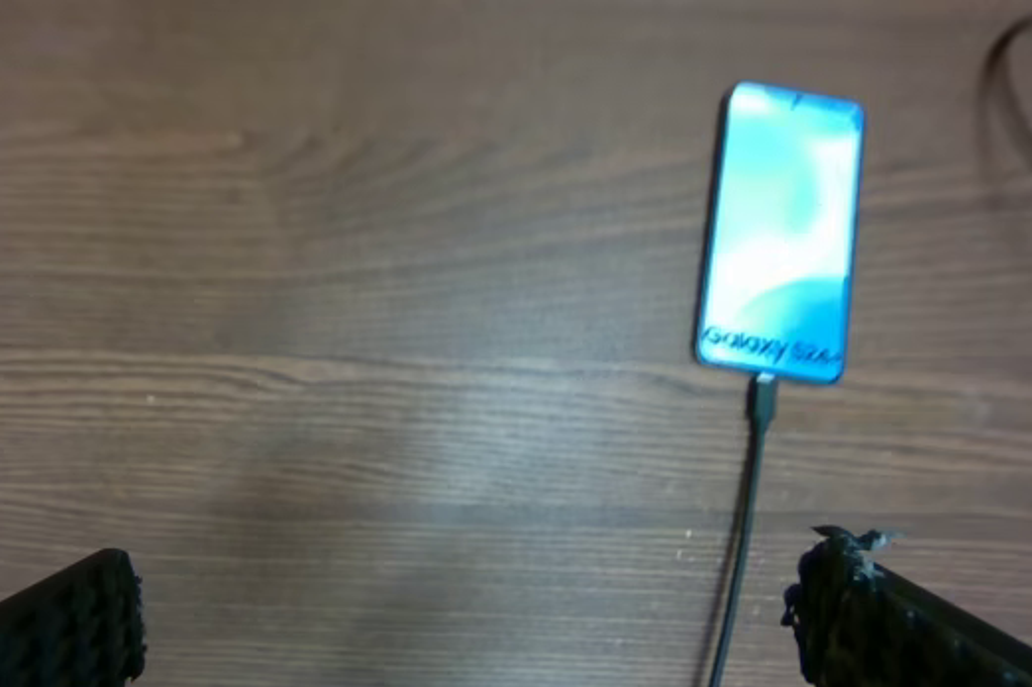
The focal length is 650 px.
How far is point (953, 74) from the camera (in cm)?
36.7
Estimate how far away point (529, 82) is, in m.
0.357
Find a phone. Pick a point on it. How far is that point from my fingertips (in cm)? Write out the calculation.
Where the fingertips would meet: pixel (443, 585), depth: about 9.5 cm
Phone: pixel (775, 299), depth: about 33.1 cm
Ahead = object depth - fingertip depth = 33.1 - 9.5 = 23.6 cm
Right of the fingertips: about 16.9 cm
Down from the fingertips: about -6.4 cm
Total distance = sqrt(ahead^2 + right^2 + down^2) = sqrt(23.6^2 + 16.9^2 + (-6.4)^2) = 29.7 cm
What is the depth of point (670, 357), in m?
0.333
